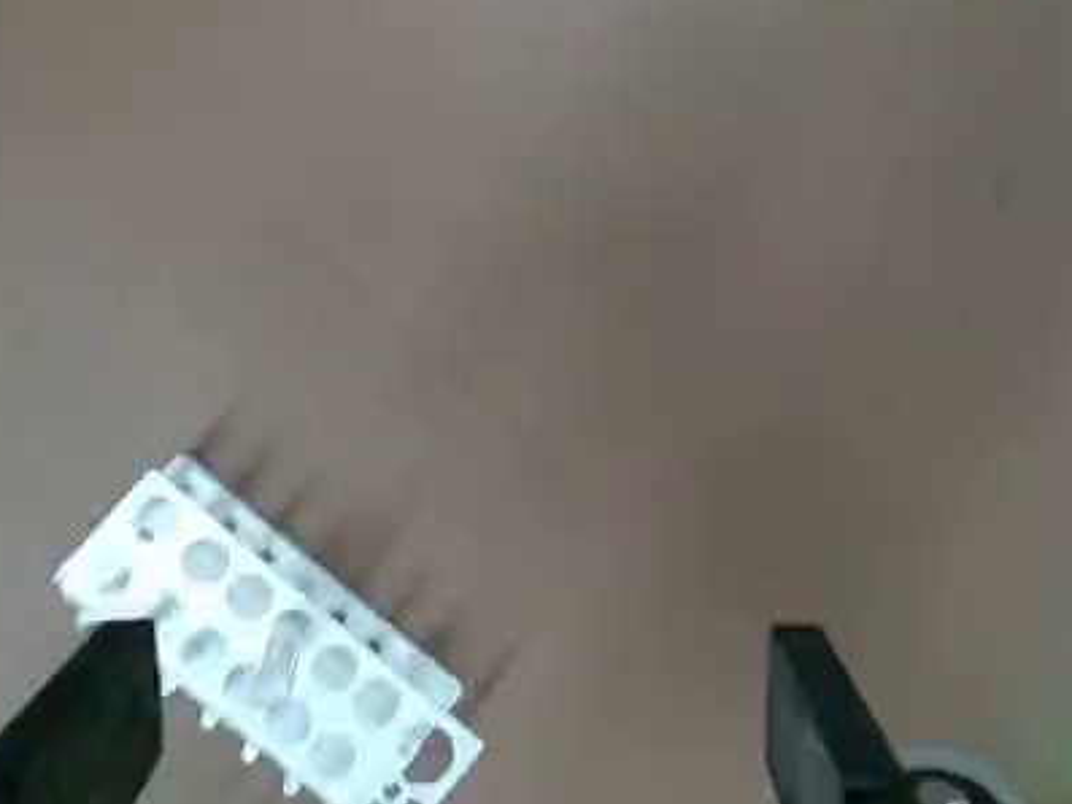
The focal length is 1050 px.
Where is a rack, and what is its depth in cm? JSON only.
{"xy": [282, 659], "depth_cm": 52.6}
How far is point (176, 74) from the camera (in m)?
0.625
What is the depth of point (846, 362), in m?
0.687
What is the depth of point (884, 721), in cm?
67.8
